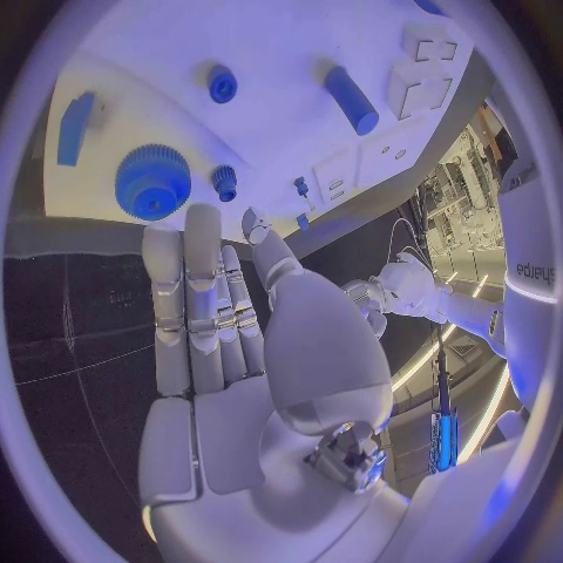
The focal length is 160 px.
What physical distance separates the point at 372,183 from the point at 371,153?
12.2cm

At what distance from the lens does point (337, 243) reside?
71.7 cm

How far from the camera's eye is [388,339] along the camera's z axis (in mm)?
1003

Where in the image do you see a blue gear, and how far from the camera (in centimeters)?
(153,181), 8.0 centimeters

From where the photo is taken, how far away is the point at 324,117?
96 mm

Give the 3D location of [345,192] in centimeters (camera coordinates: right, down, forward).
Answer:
(12.7, -12.9, 25.5)

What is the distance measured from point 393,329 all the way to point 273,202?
1249 mm

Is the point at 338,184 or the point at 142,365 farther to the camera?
the point at 142,365

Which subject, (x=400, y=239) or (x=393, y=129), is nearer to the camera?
(x=393, y=129)

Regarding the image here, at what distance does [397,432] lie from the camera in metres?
1.736

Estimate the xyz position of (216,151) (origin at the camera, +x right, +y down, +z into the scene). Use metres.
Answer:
(-0.048, -0.085, 0.107)

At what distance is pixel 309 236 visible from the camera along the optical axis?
45.9cm

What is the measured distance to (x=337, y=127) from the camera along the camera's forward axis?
0.400 ft

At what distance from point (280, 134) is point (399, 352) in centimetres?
148.0

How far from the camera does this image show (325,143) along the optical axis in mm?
141

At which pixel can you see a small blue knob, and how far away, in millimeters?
[224,181], 126 millimeters

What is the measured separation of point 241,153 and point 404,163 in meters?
0.314

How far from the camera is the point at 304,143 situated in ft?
0.440
